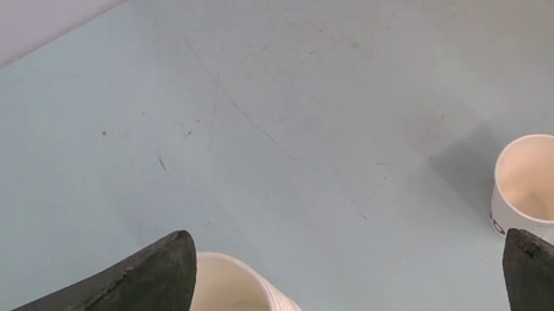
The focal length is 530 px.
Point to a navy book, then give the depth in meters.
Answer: Not found.
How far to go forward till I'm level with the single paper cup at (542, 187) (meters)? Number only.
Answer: 0.257
